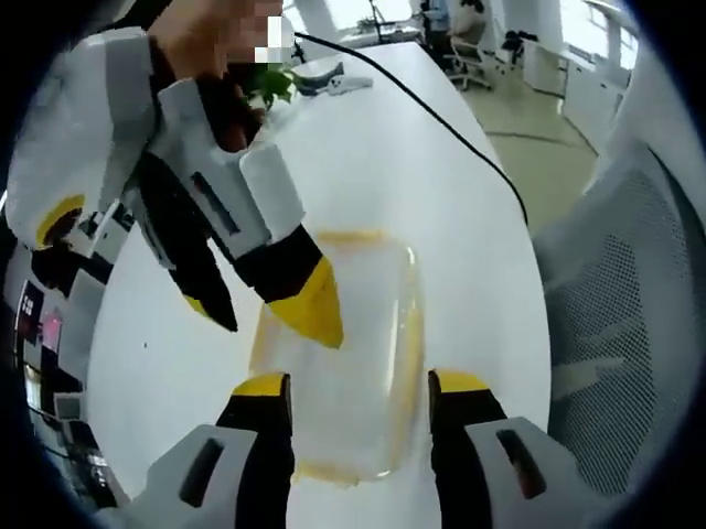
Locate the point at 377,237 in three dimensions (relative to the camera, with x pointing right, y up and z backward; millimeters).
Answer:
(21, 32, -264)

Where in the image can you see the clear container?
(342, 364)

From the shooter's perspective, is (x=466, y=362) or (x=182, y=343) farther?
(x=182, y=343)

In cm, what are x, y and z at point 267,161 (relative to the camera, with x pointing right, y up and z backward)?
(-2.9, 3.3, -6.5)

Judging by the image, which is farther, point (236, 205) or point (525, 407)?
point (525, 407)

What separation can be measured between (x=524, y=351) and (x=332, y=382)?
182mm

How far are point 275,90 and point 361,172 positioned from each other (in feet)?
1.260

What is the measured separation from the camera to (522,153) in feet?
4.117

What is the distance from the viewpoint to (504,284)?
0.200 metres

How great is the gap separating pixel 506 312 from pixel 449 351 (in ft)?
0.221

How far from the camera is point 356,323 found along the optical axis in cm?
22.2

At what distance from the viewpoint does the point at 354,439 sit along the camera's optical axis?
0.548 feet

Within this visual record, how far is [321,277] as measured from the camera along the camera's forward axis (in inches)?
3.59

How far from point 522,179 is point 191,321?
1681 millimetres

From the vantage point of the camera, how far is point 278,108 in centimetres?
63.1

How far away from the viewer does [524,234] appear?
218mm

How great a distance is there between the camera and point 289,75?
0.439 m

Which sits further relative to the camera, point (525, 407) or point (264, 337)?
point (264, 337)
